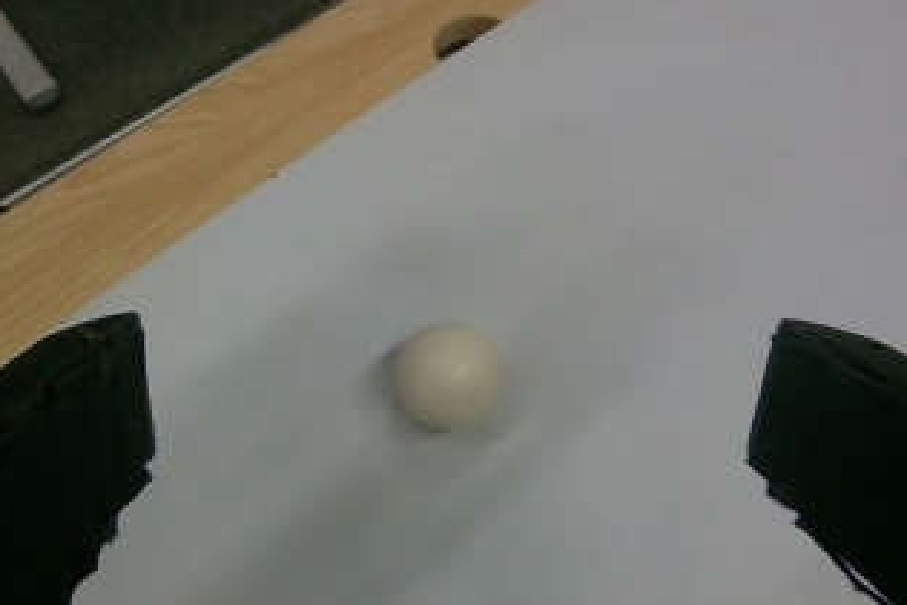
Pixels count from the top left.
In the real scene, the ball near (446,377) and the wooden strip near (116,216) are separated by 21.1 centimetres, point to point.
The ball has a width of 4.3 centimetres.
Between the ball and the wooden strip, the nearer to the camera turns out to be the ball.
